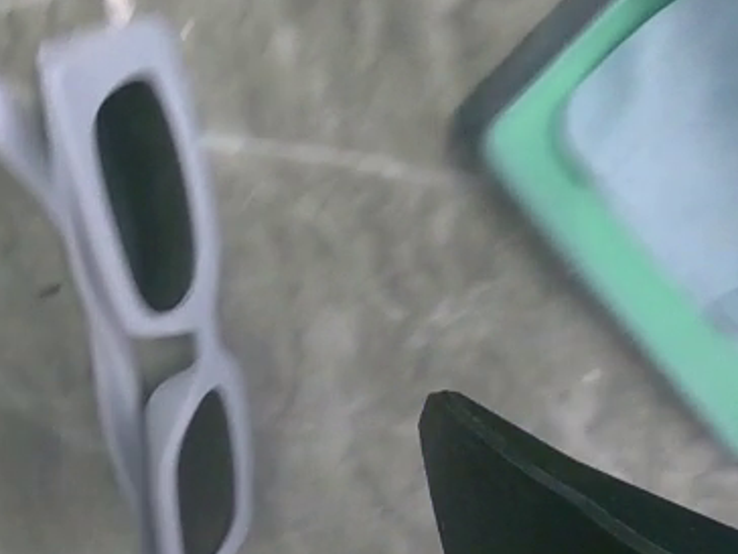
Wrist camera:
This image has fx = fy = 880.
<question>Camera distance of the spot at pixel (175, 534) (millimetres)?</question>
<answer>Roughly 200 millimetres</answer>
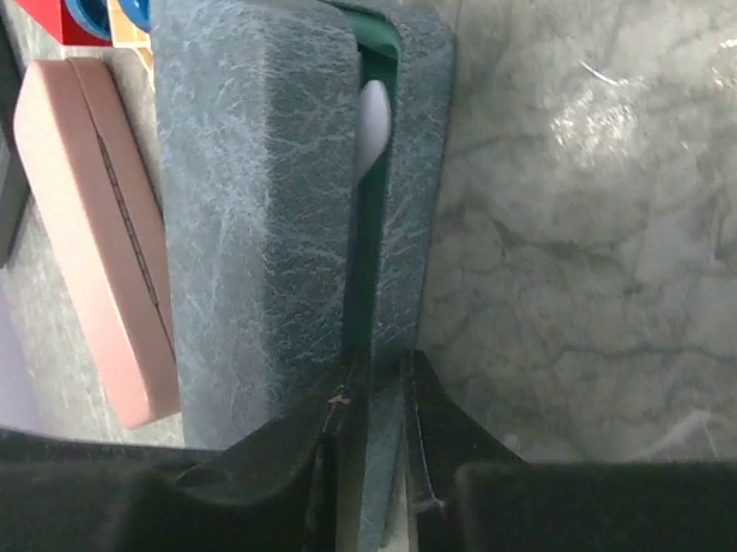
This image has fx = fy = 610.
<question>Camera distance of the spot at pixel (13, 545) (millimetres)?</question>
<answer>Roughly 32 millimetres</answer>
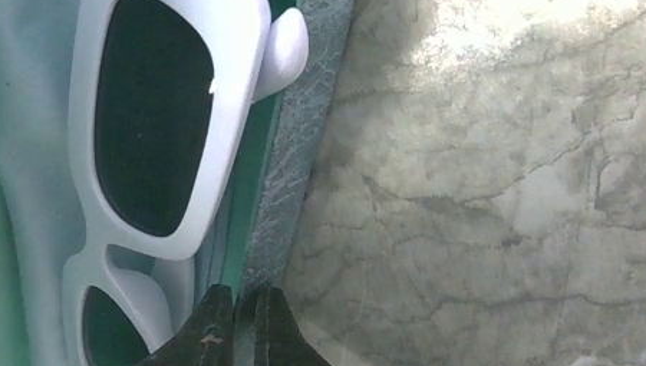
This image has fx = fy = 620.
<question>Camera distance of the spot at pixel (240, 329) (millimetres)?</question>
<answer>Roughly 116 millimetres</answer>
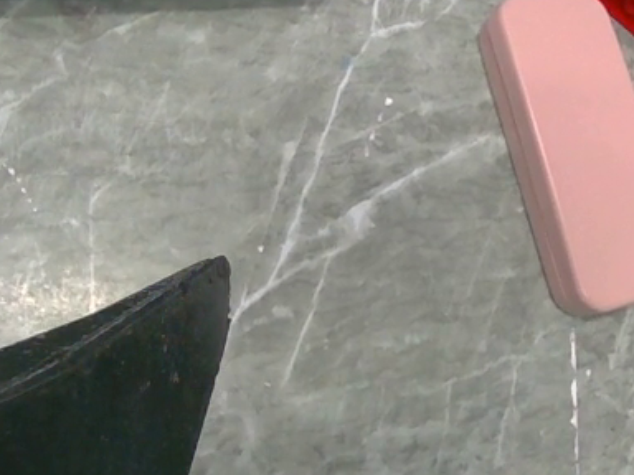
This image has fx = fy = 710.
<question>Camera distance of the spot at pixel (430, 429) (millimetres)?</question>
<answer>Roughly 323 millimetres</answer>
